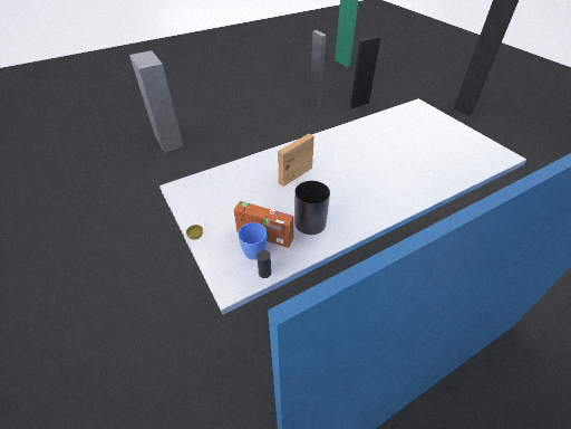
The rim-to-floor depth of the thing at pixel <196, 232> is 1.3 cm.
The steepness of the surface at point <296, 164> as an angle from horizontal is 90 deg.
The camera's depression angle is 45 deg.
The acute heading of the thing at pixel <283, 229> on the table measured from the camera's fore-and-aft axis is 68 deg.
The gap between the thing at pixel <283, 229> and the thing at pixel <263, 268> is 9.4 cm.
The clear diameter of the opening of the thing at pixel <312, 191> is 10.6 cm.
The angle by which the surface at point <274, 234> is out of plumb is 0 deg.
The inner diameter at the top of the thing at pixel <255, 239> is 8.0 cm.
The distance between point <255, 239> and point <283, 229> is 10.7 cm.
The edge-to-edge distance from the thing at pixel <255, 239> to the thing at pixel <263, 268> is 2.5 cm.
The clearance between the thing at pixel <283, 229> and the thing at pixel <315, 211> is 3.4 cm.
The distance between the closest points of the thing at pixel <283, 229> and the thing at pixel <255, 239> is 1.3 cm.
